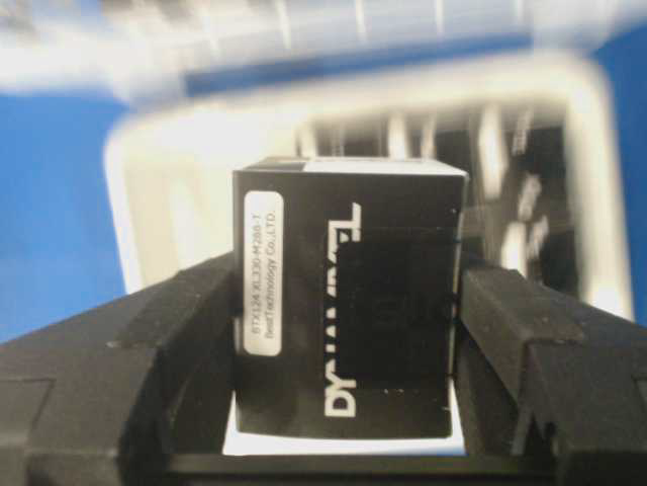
Q: What distance is the surface at 198,131 from the camera at? Reply in plain English.
A: 0.385 m or so.
Q: I'd like the distance from the camera to the surface at 576,111. Reply in plain English.
A: It's 0.349 m away.
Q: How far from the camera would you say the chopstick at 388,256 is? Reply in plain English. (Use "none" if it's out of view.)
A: none
Q: Along the viewing direction, how far away is the box at 349,305? Reply in plain English. (Use "none" if it's out of view.)
A: Depth: 0.136 m.
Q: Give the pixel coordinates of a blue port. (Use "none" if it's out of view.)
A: none
